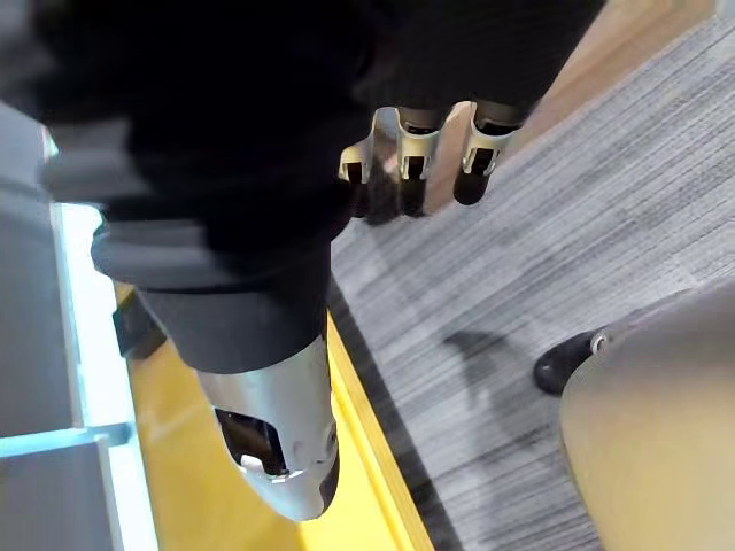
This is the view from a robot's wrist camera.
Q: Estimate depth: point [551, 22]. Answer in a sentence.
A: The camera is separated from point [551, 22] by 6.1 centimetres.
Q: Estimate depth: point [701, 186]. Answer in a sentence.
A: The camera is separated from point [701, 186] by 48.9 centimetres.
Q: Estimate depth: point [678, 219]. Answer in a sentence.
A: The camera is separated from point [678, 219] by 49.5 centimetres.
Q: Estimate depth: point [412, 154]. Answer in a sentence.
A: The camera is separated from point [412, 154] by 15.1 centimetres.
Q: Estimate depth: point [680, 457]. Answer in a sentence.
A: The camera is separated from point [680, 457] by 9.4 centimetres.
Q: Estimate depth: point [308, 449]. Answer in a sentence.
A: The camera is separated from point [308, 449] by 9.0 centimetres.
